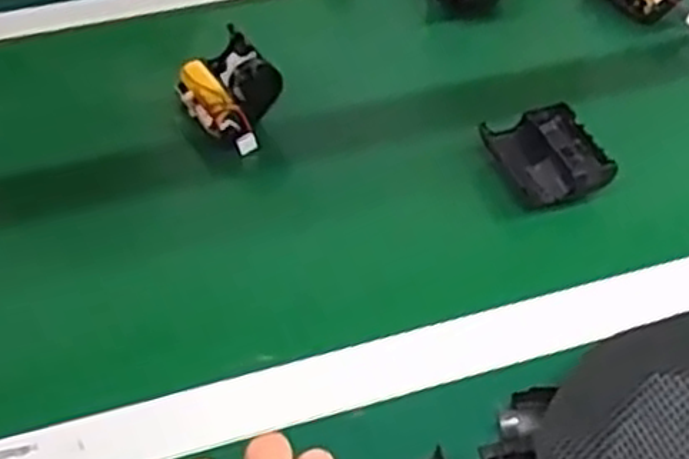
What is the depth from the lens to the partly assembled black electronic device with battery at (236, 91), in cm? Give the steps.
Opposite edges: (180, 67), (259, 149)
Real size across the view ≈ 8.2 cm
Apparent size = sqrt((259 - 180)^2 + (149 - 67)^2) = 114 px
Focal length ≈ 930 px
Distance from the camera = focal length * real size / apparent size = 930 * 8.2 / 114 = 66.9 cm
